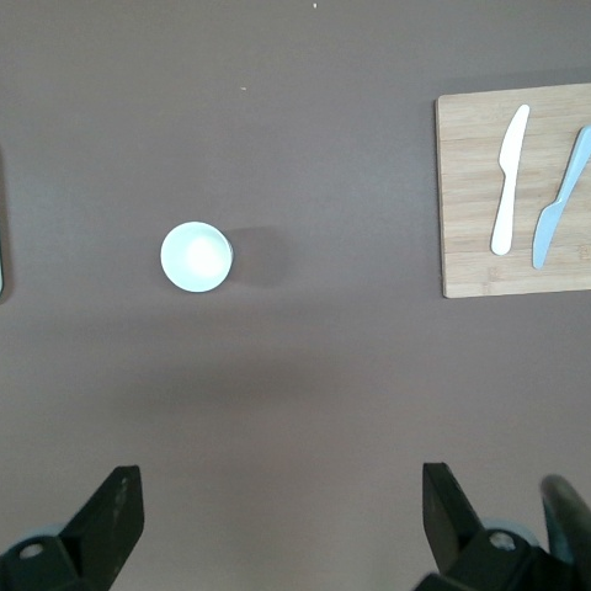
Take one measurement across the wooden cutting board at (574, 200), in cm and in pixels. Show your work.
Real span ≈ 23.8 cm
Edge pixels: (567, 85), (580, 289)
Span in pixels = √((580 - 567)² + (289 - 85)²) = 204 px
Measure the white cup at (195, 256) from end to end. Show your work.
Real span ≈ 7.8 cm
Edge pixels: (170, 231), (221, 282)
Span in pixels = √((221 - 170)² + (282 - 231)²) = 72 px
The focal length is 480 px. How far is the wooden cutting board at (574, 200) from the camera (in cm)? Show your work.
Distance = focal length × real span / span in pixels = 480 × 23.8 / 204 = 56.0 cm
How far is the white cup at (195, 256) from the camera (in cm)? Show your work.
Distance = focal length × real span / span in pixels = 480 × 7.8 / 72 = 52.0 cm
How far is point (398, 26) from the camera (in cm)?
55.7
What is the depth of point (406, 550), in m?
0.63
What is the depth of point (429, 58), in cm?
55.9
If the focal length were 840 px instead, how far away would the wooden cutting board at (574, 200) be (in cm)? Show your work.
Distance = focal length × real span / span in pixels = 840 × 23.8 / 204 = 98.0 cm
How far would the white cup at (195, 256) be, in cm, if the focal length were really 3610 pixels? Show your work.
Distance = focal length × real span / span in pixels = 3610 × 7.8 / 72 = 391.1 cm
